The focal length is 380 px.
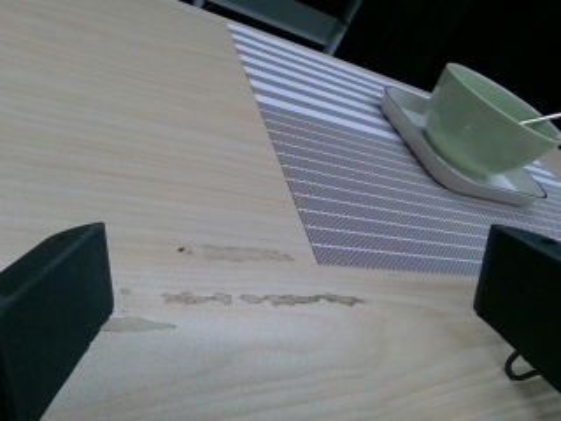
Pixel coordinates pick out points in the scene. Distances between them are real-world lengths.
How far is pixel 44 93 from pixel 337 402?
20.8 cm

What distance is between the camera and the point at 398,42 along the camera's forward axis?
60.70 inches

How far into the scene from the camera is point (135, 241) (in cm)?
15.7

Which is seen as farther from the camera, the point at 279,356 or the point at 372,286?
the point at 372,286

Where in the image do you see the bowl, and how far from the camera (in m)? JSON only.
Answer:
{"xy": [484, 123], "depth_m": 0.323}

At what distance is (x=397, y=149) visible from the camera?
1.133 ft

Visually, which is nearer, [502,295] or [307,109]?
[502,295]

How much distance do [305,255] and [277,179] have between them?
0.189ft

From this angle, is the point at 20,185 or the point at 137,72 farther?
the point at 137,72

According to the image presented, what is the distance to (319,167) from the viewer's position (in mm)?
266

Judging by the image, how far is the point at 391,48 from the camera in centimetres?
157.7

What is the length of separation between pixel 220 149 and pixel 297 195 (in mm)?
54

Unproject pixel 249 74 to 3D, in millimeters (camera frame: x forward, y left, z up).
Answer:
(326, 27, 117)

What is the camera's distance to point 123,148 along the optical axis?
0.194m

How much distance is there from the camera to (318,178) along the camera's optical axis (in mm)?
255

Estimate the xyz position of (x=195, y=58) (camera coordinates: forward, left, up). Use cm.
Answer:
(30.3, 6.9, 12.2)

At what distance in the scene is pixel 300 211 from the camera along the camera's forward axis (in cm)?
22.1

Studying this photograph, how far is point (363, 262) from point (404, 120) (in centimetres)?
20.4
